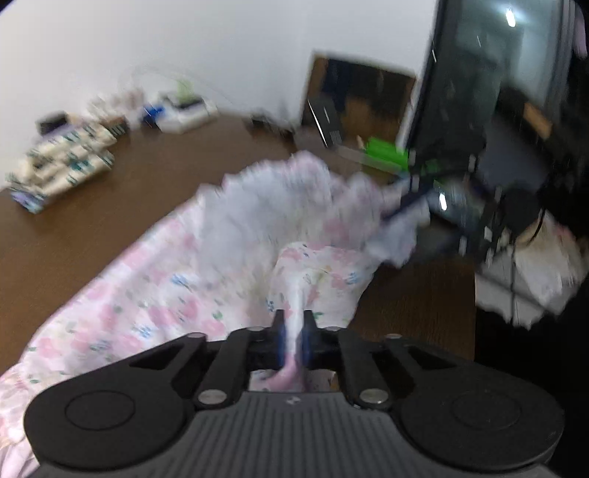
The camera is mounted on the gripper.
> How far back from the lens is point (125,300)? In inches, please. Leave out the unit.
7.4
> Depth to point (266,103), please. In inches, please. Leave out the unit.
40.4
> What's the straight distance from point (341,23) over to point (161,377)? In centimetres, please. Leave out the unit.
137.4
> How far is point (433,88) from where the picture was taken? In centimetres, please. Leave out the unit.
101.0
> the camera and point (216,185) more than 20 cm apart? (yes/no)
Yes
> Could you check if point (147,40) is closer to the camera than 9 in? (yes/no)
No
